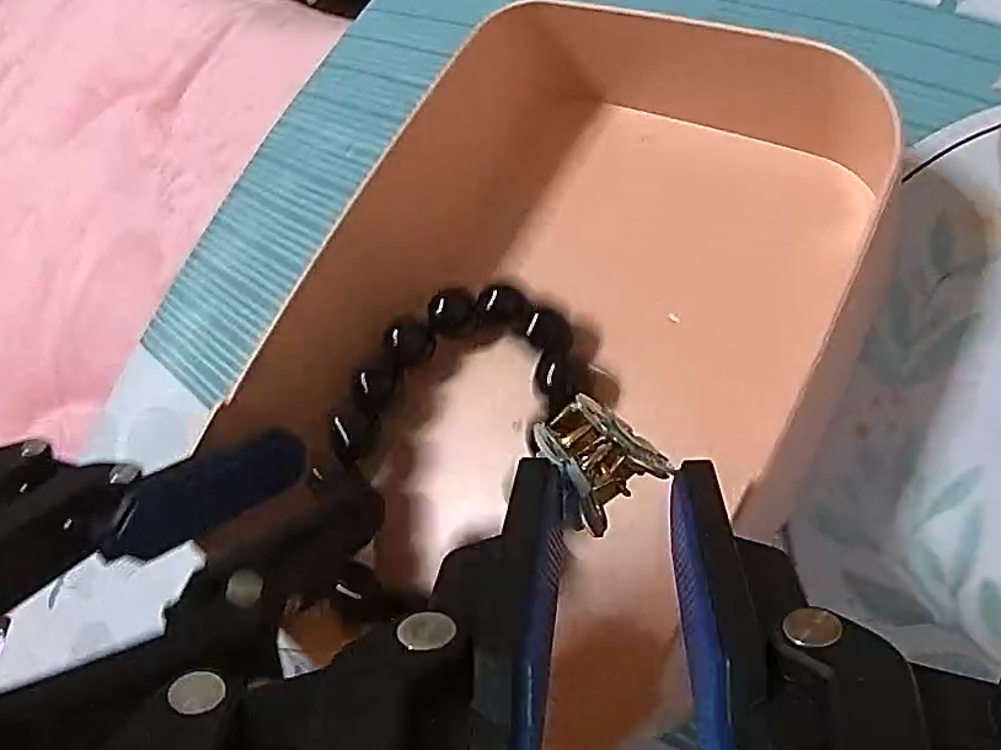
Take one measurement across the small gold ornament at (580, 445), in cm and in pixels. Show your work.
Actual size ≈ 1.9 cm
Opposite edges: (554, 415), (624, 496)
Size in pixels = sqrt((624 - 554)^2 + (496 - 415)^2) = 107 px
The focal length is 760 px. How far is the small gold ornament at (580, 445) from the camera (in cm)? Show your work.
Depth = focal length * actual size / size in pixels = 760 * 1.9 / 107 = 13.5 cm
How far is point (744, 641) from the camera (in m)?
0.077
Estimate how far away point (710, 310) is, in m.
0.191
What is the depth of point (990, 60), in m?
0.203
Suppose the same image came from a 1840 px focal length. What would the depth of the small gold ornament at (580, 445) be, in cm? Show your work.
Depth = focal length * actual size / size in pixels = 1840 * 1.9 / 107 = 32.7 cm
